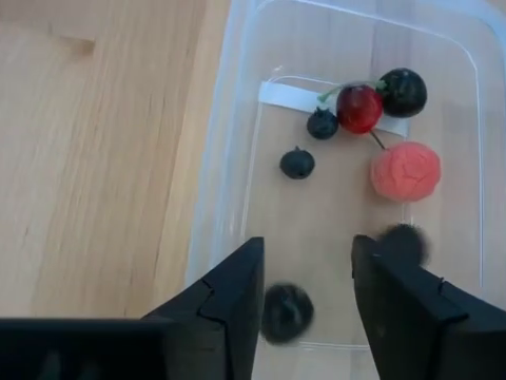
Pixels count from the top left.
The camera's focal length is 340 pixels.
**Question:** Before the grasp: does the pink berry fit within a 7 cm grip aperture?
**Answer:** yep

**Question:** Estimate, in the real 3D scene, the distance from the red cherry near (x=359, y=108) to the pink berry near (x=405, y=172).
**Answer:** Somewhere around 3.7 cm.

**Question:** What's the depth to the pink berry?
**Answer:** Estimated at 15.7 cm.

